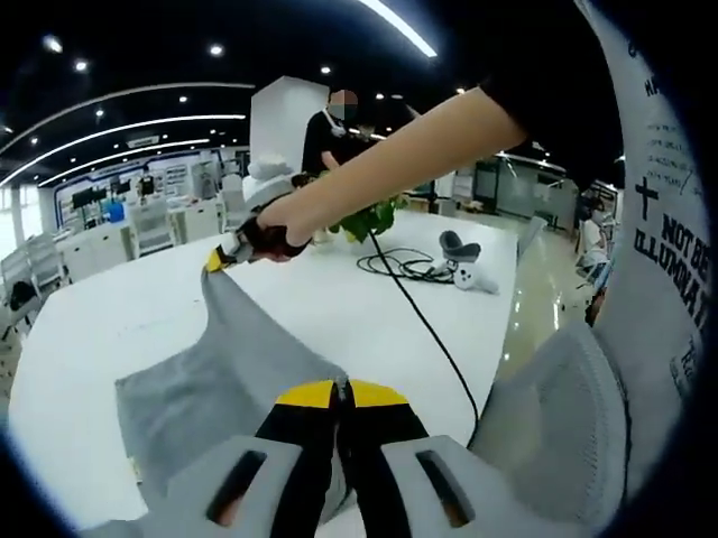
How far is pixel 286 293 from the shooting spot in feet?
1.810

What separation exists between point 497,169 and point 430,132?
6.687 m

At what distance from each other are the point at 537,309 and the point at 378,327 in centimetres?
251.2

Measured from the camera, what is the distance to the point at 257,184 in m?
0.283

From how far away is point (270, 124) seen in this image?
3.061m

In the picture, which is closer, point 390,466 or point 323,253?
point 390,466

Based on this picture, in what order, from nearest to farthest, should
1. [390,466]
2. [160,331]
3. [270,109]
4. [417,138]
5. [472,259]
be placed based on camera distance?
[390,466]
[417,138]
[160,331]
[472,259]
[270,109]

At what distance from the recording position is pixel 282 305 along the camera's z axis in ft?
1.639

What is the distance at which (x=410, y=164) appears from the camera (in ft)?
0.637

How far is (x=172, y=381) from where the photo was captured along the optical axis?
0.867 ft

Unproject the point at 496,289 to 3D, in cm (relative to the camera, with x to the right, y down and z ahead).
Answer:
(39.9, 4.7, 57.0)

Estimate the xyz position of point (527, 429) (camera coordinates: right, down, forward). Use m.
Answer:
(0.211, 0.188, 0.177)

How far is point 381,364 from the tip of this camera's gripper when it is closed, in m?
0.253

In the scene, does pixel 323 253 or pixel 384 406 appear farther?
pixel 323 253

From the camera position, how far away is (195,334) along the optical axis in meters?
0.378

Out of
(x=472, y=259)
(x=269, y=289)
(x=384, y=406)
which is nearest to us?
(x=384, y=406)

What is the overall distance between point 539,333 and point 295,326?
222.6cm

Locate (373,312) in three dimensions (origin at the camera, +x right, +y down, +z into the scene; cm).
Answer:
(4.4, 8.2, 49.3)

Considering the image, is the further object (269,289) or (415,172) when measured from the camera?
(269,289)

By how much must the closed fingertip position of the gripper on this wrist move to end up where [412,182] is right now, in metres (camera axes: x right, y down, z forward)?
(0.059, -0.136, 0.084)

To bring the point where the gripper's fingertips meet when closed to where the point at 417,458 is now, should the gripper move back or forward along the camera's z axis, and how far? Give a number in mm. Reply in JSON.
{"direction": "back", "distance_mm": 73}

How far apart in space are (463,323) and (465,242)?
699mm

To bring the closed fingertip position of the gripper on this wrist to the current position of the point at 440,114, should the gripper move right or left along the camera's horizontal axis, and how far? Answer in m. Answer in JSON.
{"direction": "right", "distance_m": 0.081}

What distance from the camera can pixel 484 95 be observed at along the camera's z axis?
13.9cm

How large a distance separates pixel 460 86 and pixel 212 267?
14.606ft

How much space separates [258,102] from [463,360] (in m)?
4.550

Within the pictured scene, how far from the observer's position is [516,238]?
4.133 feet
